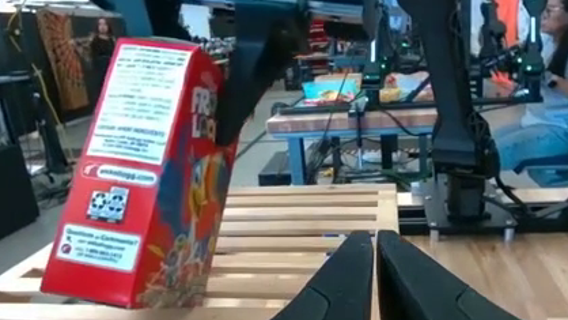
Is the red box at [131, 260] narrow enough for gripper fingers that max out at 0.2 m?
Yep
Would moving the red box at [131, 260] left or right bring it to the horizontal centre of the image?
Right
